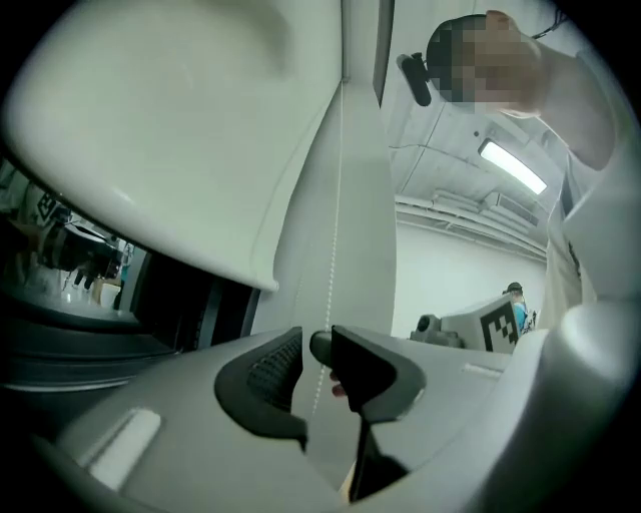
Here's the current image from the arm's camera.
Input: Quick one: the spot at pixel 368,248 or the spot at pixel 288,339, which is farther out from the camera?
Output: the spot at pixel 368,248
Input: Could you check if the spot at pixel 341,149 is closer to the camera than 20 cm?
Output: no
Input: What is the distance between the camera and the spot at pixel 454,197? Round it.
Output: approximately 164 cm
Input: What is the distance between the camera and the spot at pixel 402,312? Round it.
Output: approximately 173 cm
